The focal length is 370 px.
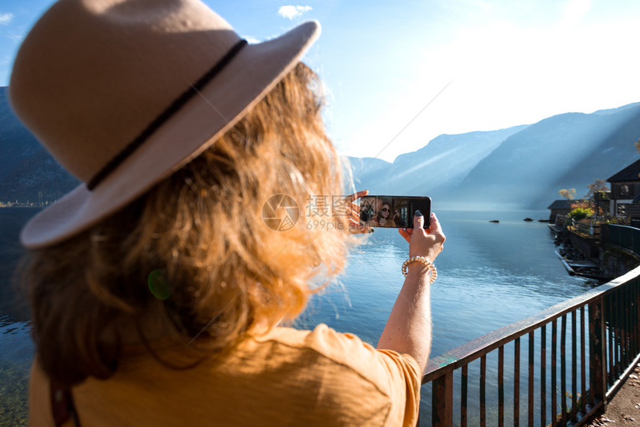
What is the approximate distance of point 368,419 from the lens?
729 millimetres

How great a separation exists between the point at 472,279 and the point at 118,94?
3416cm

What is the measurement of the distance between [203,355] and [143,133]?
42cm

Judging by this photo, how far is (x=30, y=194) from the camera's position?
75.8m

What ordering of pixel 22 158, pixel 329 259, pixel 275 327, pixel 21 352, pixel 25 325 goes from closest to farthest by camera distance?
1. pixel 275 327
2. pixel 329 259
3. pixel 21 352
4. pixel 25 325
5. pixel 22 158

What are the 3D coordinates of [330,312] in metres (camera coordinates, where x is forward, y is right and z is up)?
(21.31, 0.62, -5.64)

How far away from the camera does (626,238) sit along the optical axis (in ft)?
58.6

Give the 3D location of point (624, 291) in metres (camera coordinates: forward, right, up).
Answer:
(3.93, 3.21, -0.82)

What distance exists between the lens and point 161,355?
669mm

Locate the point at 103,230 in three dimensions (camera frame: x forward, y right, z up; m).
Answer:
(0.67, -0.39, -0.03)

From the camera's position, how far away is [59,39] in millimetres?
698

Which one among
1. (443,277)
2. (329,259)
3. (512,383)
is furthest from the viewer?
(443,277)

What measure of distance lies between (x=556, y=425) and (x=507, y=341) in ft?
4.76

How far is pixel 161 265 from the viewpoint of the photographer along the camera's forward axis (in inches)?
26.5

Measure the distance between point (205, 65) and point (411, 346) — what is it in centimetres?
89

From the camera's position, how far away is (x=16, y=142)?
66.1m

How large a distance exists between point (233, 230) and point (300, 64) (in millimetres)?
421

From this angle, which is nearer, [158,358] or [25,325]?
[158,358]

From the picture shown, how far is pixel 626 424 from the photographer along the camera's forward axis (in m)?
3.34

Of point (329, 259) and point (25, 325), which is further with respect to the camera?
point (25, 325)

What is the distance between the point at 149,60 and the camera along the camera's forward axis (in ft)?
2.21

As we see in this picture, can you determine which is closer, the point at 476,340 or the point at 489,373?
the point at 476,340

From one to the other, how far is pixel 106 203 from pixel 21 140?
81946 millimetres
